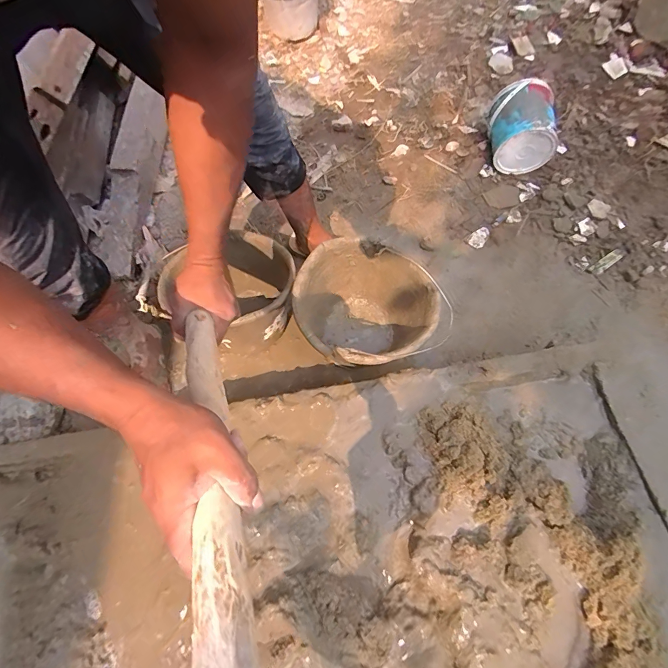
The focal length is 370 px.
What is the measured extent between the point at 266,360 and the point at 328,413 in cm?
26.7

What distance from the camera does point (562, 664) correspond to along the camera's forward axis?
0.566 meters

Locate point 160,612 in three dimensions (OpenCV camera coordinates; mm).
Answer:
(-291, 467, 617)

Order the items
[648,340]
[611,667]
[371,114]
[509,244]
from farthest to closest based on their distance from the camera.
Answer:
[371,114], [509,244], [648,340], [611,667]

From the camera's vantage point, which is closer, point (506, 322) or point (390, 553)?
point (390, 553)

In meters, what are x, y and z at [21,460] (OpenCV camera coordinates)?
(-0.658, 0.267, 0.776)

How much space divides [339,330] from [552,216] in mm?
717

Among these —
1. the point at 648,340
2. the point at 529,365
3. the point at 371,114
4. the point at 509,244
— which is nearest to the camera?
the point at 529,365

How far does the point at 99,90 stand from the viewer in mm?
1231

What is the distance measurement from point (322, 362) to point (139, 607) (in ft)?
1.886

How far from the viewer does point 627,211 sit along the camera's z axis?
1.084 metres

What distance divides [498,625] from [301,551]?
325 millimetres

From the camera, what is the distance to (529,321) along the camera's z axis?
3.106 feet

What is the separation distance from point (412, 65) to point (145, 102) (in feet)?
3.197

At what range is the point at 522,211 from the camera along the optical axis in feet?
3.622

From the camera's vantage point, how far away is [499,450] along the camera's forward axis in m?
0.708

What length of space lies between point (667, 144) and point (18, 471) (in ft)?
6.456

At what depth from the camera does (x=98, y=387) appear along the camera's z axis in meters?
0.283

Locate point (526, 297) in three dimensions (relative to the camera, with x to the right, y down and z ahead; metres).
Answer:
(0.514, -0.098, 0.985)

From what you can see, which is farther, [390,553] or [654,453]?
[654,453]

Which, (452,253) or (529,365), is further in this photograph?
(452,253)

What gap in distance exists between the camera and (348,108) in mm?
1322

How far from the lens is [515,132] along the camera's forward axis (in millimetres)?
1036
